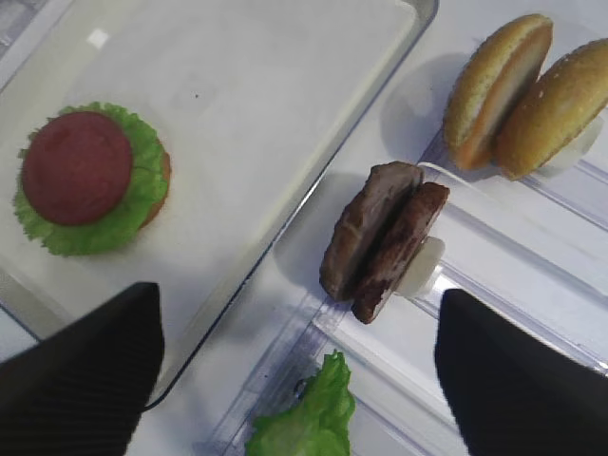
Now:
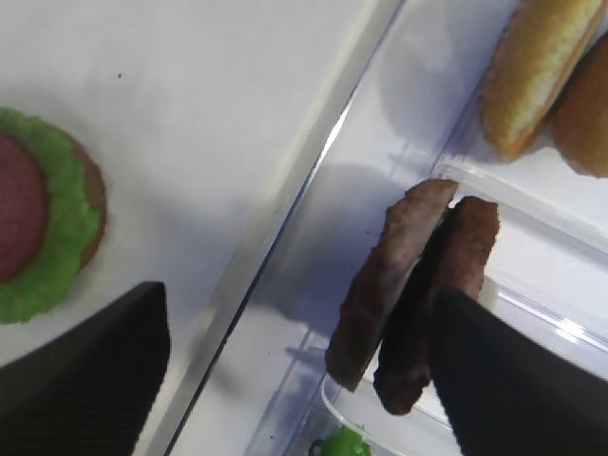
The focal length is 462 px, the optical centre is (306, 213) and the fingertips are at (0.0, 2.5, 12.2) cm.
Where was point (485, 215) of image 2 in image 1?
[437, 186]
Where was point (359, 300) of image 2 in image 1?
[347, 219]
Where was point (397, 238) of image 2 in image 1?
[375, 181]
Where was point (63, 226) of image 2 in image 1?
[140, 188]
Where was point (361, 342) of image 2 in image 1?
[345, 244]
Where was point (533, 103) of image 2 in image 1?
[470, 115]
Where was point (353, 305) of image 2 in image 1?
[343, 222]
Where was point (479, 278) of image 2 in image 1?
[427, 217]
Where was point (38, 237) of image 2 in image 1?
[119, 194]
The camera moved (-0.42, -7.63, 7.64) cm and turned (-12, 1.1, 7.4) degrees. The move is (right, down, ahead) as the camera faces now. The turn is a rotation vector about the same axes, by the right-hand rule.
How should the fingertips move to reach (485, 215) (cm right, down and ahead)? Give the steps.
Match in image 1: (437, 186)
Lens distortion: small
Without the rotation = (437, 186) rotated by (12, -1.1, -7.4) degrees = (421, 70)
Disparity in y = 70 - 215 = -145 px
Pixels from centre = 70 - 213 = -143 px
Depth = (focal length * move down - pixels from centre * move ahead) / disparity = (462 * (-7.63) - (-143) * 7.64) / (-145) = (-3525.06 - (-1092.52)) / (-145) = -2432.54 / (-145) = 16.8 cm
Right of the camera = (x - centre x) * depth / focal length = (485 - 306) * 16.8 / 462 = 6.5 cm
Down from the camera = (y - centre y) * depth / focal length = (215 - 213) * 16.8 / 462 = 0.1 cm
From the fingertips = (right, down, depth) - fingertips = (6.5, 0.1, 16.8) - (0.0, 2.5, 12.2) = (6.5, -2.4, 4.6) cm
Is that point where the fingertips would close? no
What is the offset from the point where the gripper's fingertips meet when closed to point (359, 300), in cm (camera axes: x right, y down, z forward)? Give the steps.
Match in image 1: (347, 219)
Lens distortion: small
Without the rotation = (347, 219) rotated by (12, -1.1, -7.4) degrees = (333, 116)
Disparity in y = 116 - 300 = -184 px
Pixels from centre = 116 - 213 = -97 px
Depth = (focal length * move down - pixels from centre * move ahead) / disparity = (462 * (-7.63) - (-97) * 7.64) / (-184) = (-3525.06 - (-741.08)) / (-184) = -2783.98 / (-184) = 15.1 cm
Right of the camera = (x - centre x) * depth / focal length = (359 - 306) * 15.1 / 462 = 1.7 cm
Down from the camera = (y - centre y) * depth / focal length = (300 - 213) * 15.1 / 462 = 2.8 cm
From the fingertips = (right, down, depth) - fingertips = (1.7, 2.8, 15.1) - (0.0, 2.5, 12.2) = (1.7, 0.3, 2.9) cm
Is that point where the fingertips would close? no
